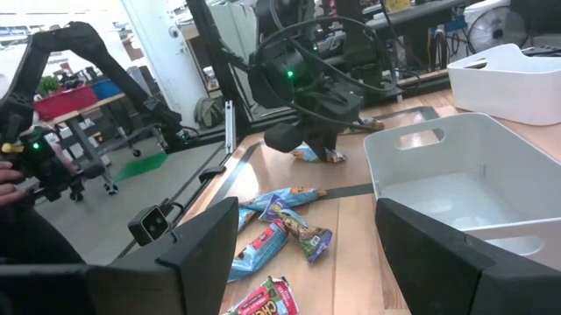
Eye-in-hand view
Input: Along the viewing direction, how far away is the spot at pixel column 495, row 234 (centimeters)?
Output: 18.6 cm.
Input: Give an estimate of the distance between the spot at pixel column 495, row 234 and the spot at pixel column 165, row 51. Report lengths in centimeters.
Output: 391.1 cm.
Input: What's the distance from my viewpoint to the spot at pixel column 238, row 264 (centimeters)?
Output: 31.4 cm.
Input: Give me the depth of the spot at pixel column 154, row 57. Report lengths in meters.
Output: 3.460 m.
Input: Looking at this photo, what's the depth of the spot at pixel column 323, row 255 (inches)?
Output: 12.5 in.
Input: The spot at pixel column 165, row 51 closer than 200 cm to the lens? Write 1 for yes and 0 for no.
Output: 0
